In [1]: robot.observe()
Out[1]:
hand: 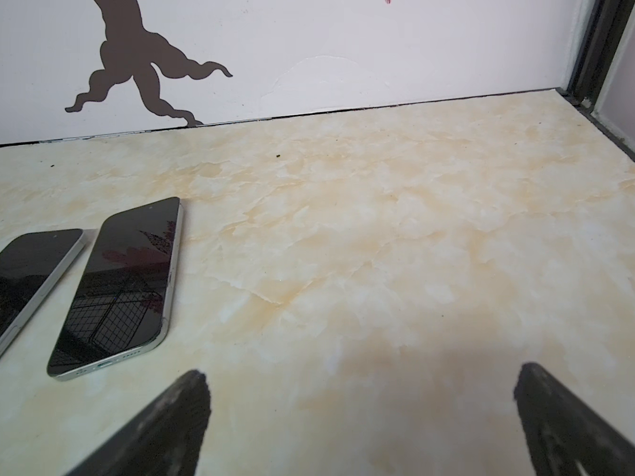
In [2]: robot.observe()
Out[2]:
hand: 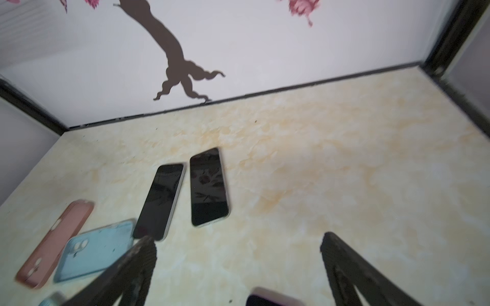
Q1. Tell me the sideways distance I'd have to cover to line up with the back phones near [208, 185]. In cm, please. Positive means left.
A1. 5.4

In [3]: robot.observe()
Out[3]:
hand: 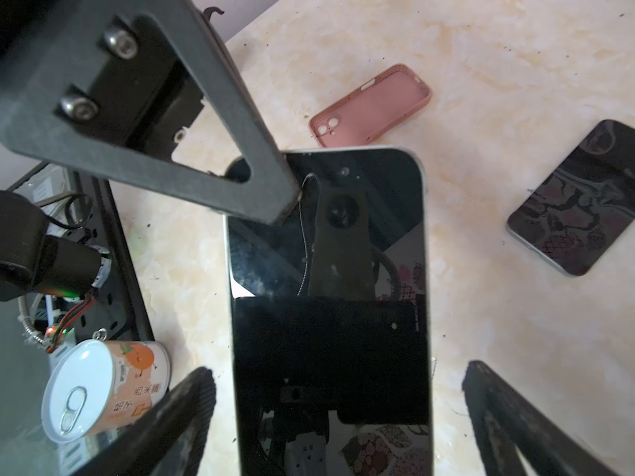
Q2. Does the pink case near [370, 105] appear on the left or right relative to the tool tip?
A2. right

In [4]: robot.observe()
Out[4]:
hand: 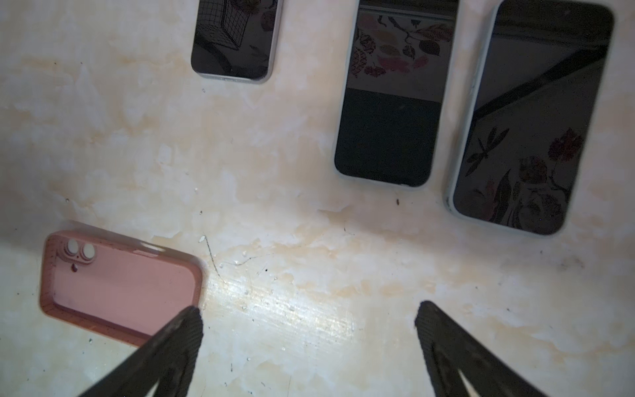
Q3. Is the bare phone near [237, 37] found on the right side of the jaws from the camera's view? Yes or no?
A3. no

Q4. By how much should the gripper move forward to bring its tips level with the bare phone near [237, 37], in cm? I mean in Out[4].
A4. 15.6

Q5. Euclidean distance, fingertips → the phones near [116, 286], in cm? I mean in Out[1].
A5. 23.4

